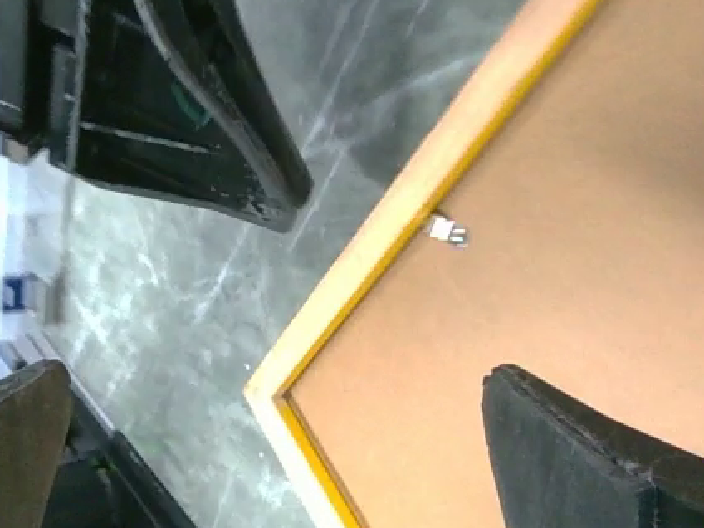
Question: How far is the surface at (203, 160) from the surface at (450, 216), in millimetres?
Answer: 89 mm

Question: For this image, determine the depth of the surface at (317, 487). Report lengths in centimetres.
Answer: 30.3 cm

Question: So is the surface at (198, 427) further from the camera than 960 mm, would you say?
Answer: no

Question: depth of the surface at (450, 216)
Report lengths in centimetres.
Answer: 25.6 cm

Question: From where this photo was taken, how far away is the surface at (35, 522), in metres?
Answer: 0.127 m

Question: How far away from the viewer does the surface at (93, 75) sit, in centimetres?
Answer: 22.6 cm

